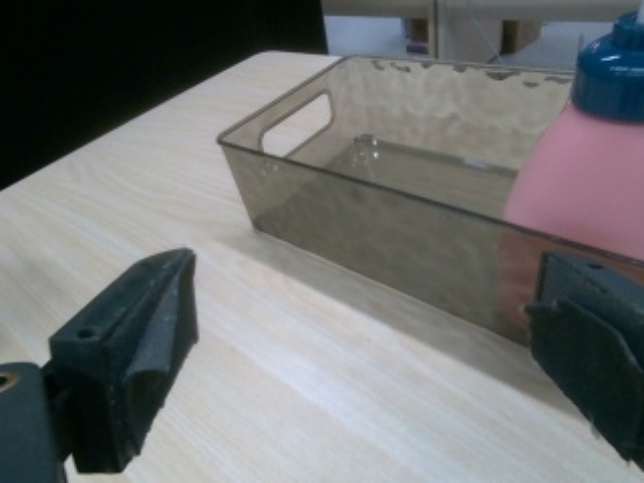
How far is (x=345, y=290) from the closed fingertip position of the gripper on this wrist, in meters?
0.160

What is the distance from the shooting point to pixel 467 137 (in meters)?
0.342

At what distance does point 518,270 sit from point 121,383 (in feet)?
0.553

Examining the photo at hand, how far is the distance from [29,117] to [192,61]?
18.88 inches

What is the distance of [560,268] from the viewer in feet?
0.292

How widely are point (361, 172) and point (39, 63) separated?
2.941ft

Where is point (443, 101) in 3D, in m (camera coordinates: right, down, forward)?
(0.094, -0.108, 0.336)

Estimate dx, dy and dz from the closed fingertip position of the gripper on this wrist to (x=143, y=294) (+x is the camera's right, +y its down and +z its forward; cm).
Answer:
(-4.0, 0.1, -3.7)

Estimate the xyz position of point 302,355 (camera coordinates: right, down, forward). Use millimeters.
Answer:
(-11, 63, 242)

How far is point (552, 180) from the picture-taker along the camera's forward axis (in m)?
0.166

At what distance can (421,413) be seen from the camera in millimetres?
205

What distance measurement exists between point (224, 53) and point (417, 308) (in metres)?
1.292

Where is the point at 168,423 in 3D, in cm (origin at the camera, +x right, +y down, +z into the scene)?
(-8.0, 9.5, 22.6)

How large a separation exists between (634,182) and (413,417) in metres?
0.134

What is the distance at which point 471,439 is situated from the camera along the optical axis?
0.633 ft

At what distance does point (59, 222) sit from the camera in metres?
0.397

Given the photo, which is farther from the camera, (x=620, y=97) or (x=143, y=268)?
(x=620, y=97)

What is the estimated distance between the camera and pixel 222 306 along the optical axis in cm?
28.1

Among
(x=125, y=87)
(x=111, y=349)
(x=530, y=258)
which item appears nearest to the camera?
(x=111, y=349)

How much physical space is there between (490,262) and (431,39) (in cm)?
167.4

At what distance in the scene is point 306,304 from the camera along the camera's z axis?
0.268m

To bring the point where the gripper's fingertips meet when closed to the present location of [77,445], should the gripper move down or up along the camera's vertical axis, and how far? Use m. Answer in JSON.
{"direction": "down", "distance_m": 0.023}

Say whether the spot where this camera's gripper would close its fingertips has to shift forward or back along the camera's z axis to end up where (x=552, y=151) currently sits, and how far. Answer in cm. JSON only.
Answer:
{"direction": "forward", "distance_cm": 5.2}

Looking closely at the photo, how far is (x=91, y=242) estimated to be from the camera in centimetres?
36.4

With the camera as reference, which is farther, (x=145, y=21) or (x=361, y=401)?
(x=145, y=21)

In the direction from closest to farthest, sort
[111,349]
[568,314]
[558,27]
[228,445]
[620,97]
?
1. [111,349]
2. [568,314]
3. [620,97]
4. [228,445]
5. [558,27]
